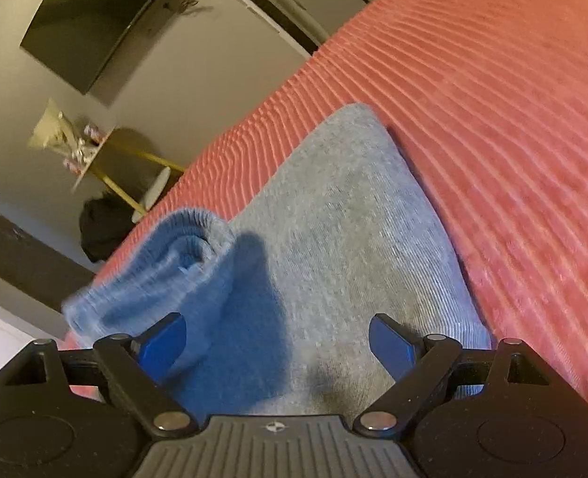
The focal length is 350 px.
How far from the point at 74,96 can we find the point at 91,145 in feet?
1.26

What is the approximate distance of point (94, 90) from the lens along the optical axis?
1.70m

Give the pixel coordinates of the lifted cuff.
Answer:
[168, 265]

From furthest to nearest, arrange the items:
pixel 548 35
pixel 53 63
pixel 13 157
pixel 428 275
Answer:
pixel 13 157, pixel 53 63, pixel 548 35, pixel 428 275

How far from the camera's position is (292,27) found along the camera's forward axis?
136.1cm

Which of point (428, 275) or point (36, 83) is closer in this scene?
point (428, 275)

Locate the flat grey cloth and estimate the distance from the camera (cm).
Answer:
[345, 223], 21.4 cm

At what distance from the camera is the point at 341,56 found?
432mm

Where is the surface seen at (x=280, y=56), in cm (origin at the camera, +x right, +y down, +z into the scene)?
(-6.2, -97.2, 170.7)

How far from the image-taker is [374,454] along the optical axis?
52mm

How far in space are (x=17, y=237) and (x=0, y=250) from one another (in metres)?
0.31

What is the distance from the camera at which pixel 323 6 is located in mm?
1148

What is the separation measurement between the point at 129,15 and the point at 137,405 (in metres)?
1.91

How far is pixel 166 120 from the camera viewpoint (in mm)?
1900

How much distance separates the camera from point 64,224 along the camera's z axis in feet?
7.68

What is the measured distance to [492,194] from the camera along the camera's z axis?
182 millimetres

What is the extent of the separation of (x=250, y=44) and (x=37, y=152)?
5.264ft

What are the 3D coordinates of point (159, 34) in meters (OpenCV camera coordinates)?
(-0.702, -1.087, 1.555)

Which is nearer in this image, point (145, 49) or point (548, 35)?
point (548, 35)
